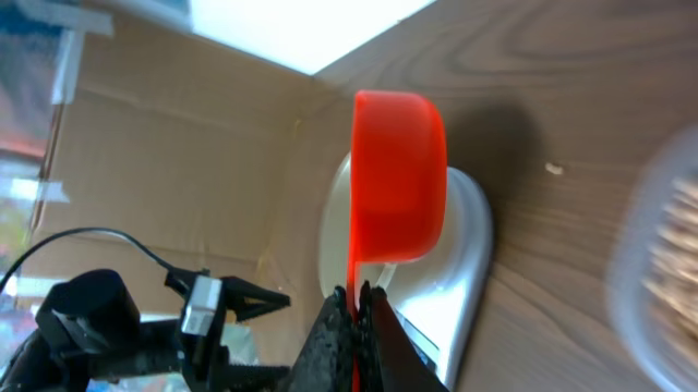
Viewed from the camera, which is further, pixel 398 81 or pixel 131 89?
pixel 131 89

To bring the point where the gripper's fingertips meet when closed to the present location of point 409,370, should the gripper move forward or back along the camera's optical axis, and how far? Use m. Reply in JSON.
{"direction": "back", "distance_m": 0.036}

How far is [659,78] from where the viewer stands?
223mm

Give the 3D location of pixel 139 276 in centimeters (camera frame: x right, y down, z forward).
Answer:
(-59.0, 23.5, 100.5)

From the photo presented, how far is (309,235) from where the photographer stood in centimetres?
76.9

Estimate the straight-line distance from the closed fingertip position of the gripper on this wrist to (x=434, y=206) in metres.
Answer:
0.040

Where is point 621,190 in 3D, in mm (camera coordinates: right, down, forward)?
(179, -3, 228)

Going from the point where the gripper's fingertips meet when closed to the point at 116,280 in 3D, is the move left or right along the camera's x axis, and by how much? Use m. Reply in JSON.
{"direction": "left", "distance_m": 0.226}

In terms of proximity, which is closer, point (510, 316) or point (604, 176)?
point (604, 176)

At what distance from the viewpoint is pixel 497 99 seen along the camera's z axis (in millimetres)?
347

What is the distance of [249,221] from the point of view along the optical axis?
1085 millimetres

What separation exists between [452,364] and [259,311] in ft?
0.788

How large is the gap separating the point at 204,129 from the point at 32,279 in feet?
1.938

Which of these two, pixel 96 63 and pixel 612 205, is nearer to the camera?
pixel 612 205

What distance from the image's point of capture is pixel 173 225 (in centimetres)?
101.5

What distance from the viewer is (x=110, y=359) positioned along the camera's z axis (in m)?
0.351

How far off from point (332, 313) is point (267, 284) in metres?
0.969

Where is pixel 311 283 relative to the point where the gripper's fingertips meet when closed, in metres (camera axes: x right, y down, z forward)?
(-0.067, 0.142, 0.601)

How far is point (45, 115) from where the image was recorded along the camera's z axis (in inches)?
34.47

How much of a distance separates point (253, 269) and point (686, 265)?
42.51 inches

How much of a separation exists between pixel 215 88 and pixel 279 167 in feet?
0.940

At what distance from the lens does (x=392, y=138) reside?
0.315 feet

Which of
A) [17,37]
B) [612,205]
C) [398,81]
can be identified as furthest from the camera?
[17,37]

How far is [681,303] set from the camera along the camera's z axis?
0.145 m

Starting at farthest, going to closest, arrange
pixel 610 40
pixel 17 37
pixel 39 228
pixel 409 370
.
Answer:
pixel 39 228
pixel 17 37
pixel 610 40
pixel 409 370

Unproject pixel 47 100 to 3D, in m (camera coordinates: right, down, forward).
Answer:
(-0.742, -0.232, 0.872)

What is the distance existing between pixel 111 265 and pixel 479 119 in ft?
3.397
